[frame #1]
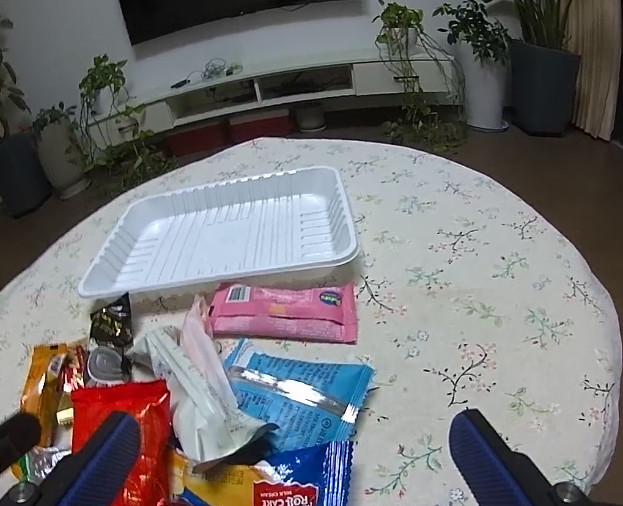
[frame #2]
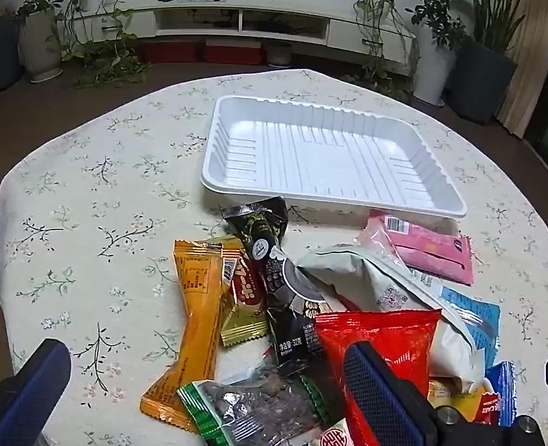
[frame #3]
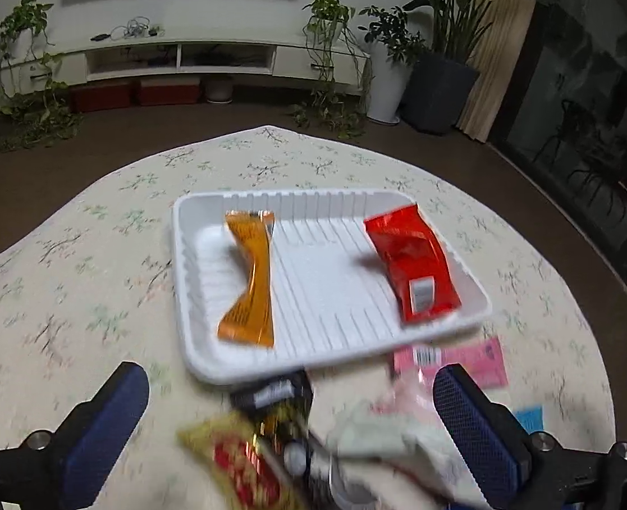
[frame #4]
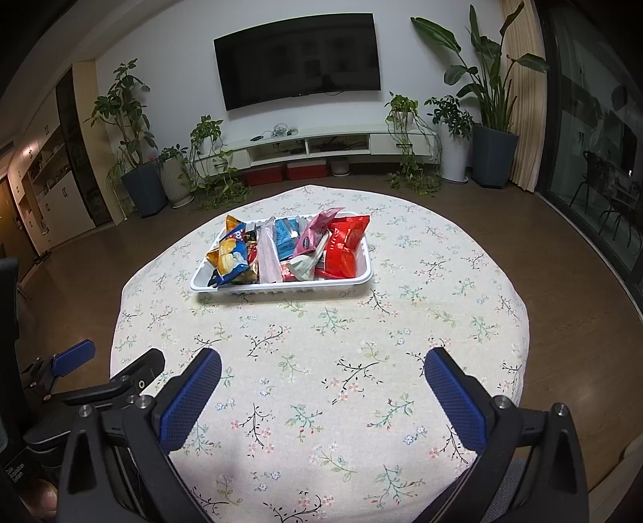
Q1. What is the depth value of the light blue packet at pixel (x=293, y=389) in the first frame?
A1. ~210 millimeters

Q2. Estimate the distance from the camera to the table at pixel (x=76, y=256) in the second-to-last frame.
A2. ~279 millimeters

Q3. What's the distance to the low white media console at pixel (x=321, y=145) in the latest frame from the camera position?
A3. ~1874 millimeters

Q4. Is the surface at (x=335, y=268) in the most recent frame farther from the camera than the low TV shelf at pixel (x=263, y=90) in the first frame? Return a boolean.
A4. false

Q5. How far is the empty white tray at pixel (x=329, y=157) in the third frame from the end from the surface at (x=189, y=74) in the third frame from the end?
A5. ~1646 millimeters

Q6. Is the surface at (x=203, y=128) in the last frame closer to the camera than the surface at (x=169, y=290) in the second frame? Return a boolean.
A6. false

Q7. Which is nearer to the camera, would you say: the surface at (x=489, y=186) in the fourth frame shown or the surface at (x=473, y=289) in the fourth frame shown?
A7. the surface at (x=473, y=289) in the fourth frame shown

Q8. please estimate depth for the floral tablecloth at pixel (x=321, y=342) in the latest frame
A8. ~289 millimeters

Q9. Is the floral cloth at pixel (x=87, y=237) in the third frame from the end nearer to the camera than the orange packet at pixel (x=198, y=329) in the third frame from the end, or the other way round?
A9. the orange packet

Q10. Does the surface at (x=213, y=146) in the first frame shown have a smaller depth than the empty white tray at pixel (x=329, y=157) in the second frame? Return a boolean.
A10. false

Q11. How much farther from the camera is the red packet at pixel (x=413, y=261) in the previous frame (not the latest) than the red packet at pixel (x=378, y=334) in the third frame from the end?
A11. 150 millimeters

